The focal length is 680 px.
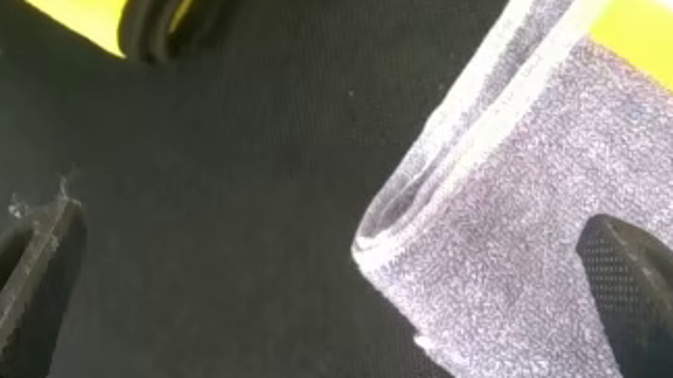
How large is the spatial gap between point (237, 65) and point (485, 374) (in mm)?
137

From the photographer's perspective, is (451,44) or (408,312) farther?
(451,44)

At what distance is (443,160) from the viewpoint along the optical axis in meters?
0.211

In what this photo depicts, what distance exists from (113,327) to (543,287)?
0.167 metres

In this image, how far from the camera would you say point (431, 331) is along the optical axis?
19.2cm

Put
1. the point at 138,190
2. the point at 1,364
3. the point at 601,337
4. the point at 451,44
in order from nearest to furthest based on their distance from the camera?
1. the point at 1,364
2. the point at 601,337
3. the point at 451,44
4. the point at 138,190

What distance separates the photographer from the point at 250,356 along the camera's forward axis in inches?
10.01

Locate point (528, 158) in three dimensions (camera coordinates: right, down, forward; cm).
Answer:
(5.6, -0.8, 20.5)

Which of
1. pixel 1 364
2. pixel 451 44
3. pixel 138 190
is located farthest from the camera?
pixel 138 190

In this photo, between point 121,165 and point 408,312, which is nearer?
point 408,312

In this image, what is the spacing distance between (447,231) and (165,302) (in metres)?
0.123

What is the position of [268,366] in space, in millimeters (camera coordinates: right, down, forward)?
(-26, 68, 253)

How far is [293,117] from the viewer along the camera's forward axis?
245mm

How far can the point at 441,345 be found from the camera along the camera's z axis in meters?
0.193

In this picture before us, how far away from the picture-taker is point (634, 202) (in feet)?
0.652

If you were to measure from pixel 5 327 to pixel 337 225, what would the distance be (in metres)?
0.164

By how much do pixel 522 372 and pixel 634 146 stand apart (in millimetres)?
71

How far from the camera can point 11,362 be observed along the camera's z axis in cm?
8.8

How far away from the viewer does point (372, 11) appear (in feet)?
0.781

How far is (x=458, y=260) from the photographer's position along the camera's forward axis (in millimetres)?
190

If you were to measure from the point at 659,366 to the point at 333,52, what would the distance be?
0.543ft

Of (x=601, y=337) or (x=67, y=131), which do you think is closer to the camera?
(x=601, y=337)

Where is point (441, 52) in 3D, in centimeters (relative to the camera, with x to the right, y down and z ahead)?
(3.4, -4.5, 23.5)
